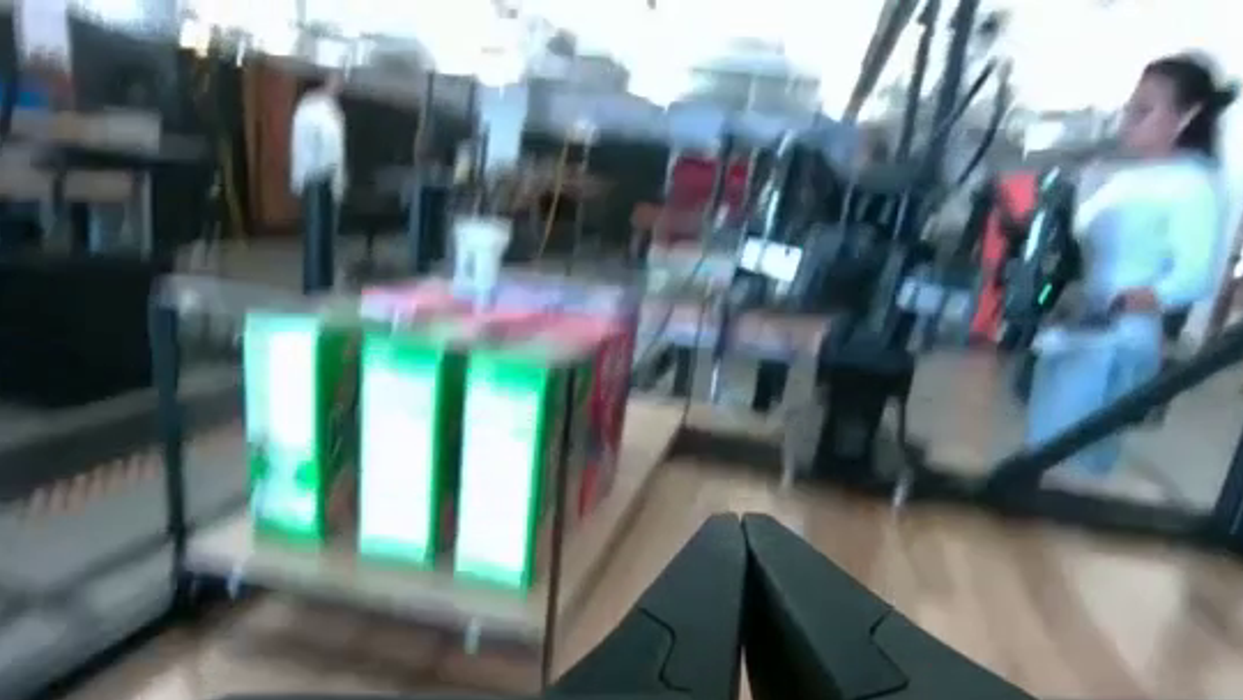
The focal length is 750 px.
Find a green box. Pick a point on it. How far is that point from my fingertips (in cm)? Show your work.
Where the fingertips would meet: at (748, 551), depth ≈ 11.0 cm
Green box: at (410, 358), depth ≈ 36.5 cm
Forward = object depth - fingertip depth = 36.5 - 11.0 = 25.5 cm
Right of the fingertips ≈ -14.2 cm
Down from the fingertips ≈ -5.0 cm
Straight-line distance = √(forward² + right² + down²) = √(25.5² + (-14.2)² + (-5.0)²) = 29.6 cm
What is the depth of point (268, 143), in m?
4.507
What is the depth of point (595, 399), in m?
0.457
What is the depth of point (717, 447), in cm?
74.6
